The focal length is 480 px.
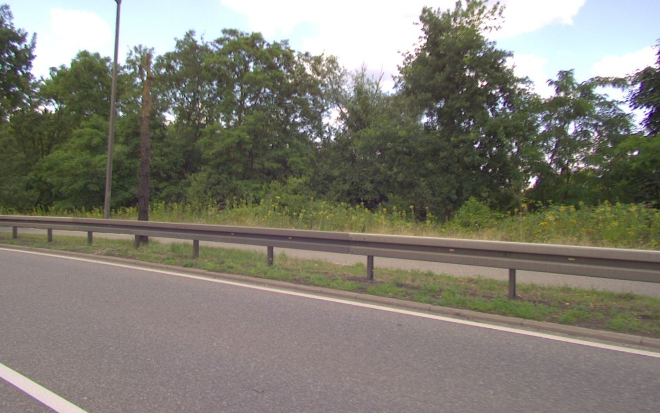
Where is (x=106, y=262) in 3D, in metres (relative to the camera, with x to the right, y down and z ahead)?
(-4.60, 1.11, 9.57)

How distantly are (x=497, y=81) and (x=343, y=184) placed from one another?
9549 millimetres

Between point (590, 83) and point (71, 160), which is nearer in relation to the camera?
point (590, 83)

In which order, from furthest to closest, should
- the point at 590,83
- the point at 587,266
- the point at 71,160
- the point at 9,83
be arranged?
the point at 71,160
the point at 590,83
the point at 9,83
the point at 587,266

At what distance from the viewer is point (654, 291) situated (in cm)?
724

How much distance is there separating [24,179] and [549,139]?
3803 centimetres

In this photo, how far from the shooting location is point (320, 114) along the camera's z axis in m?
29.1

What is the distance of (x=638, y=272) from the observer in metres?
5.04

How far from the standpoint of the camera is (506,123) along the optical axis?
1926 cm

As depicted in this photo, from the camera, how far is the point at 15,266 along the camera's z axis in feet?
30.3

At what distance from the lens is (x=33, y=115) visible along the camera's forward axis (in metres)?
35.0

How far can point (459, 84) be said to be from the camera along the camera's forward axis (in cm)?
2022

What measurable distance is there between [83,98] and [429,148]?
23548 millimetres

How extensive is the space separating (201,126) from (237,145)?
16.6 ft

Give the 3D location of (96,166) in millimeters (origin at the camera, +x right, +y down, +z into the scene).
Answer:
(-13642, -2264, 26949)

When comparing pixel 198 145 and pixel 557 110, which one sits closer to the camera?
pixel 557 110

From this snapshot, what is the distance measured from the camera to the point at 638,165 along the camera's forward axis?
630 inches

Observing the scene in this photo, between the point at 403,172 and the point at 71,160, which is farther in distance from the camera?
the point at 71,160

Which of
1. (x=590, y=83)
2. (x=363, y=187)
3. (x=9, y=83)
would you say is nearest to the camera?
(x=9, y=83)

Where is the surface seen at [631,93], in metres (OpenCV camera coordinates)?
(11.35, -4.20, 19.10)

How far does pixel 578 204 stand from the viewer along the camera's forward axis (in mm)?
18423

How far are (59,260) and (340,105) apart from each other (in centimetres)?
2493

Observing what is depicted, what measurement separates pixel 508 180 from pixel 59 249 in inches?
645
